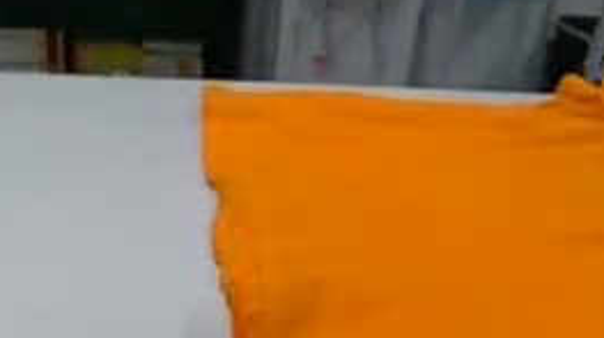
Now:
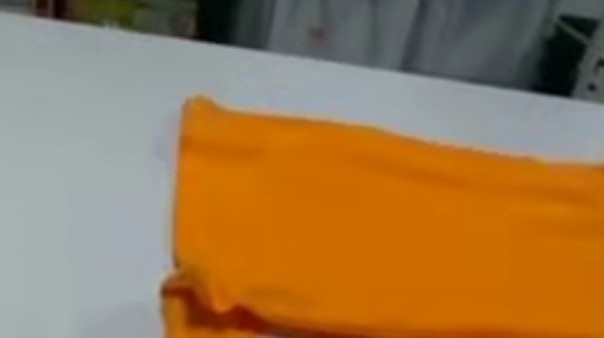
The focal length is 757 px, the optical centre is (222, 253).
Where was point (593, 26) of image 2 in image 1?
[593, 23]
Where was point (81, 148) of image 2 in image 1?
[113, 189]
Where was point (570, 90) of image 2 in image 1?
hidden
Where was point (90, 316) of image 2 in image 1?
out of view
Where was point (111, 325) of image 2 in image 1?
out of view
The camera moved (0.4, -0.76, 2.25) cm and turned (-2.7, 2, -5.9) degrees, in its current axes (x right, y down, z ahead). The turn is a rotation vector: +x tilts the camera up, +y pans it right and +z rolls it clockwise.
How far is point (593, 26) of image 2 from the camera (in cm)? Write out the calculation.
Same point in image 1: (593, 23)
Lens distortion: small
Without the rotation = (593, 23) rotated by (2.7, -2, 5.9) degrees = (589, 26)
Shift in x = 589 - 593 = -4 px, too small to triangulate
Depth ~ 185.9 cm
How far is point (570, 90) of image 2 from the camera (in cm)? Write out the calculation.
Same point in image 1: hidden, so can't triangulate
Depth ~ 181.1 cm
